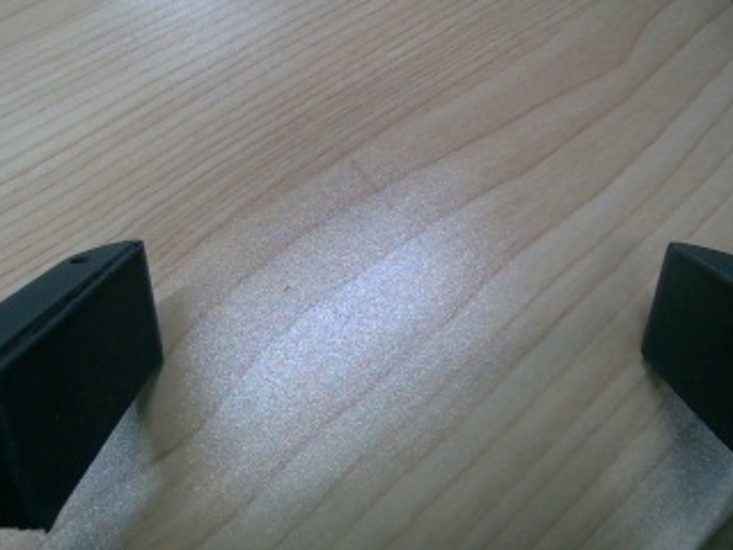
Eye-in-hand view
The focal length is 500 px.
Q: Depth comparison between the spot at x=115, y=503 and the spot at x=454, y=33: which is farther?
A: the spot at x=454, y=33
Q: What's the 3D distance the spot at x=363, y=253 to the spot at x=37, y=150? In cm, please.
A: 7.8 cm
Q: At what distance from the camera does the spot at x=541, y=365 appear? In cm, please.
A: 9.5 cm
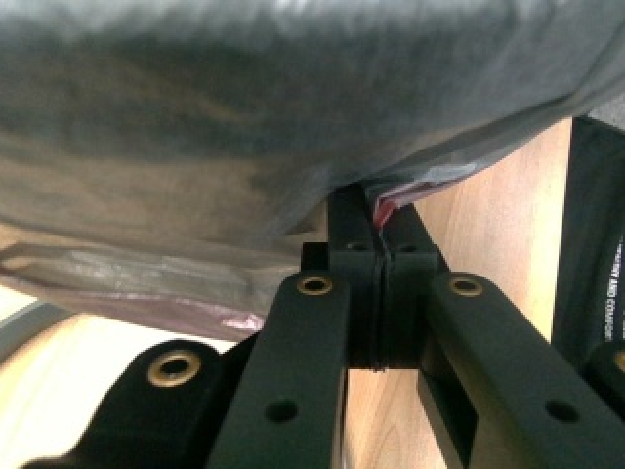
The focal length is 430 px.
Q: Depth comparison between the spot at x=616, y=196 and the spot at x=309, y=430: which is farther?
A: the spot at x=616, y=196
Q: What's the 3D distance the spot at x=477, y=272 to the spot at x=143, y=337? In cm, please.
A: 23.4 cm
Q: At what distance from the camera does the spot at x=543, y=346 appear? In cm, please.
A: 6.1 cm
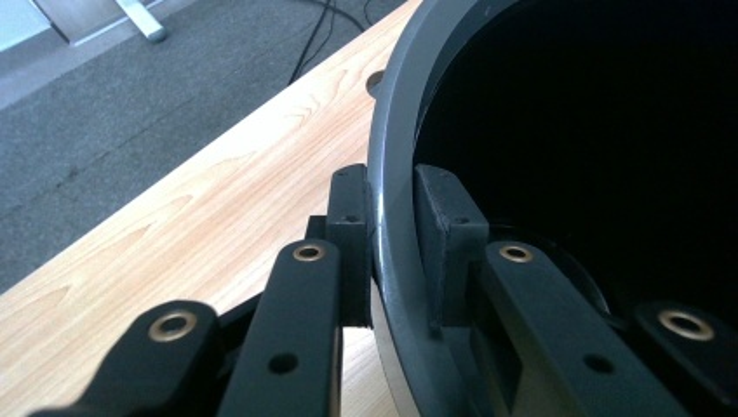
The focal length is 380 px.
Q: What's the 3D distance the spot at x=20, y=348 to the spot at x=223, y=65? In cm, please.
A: 117.0 cm
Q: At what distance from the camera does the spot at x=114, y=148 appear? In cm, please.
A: 117.7 cm
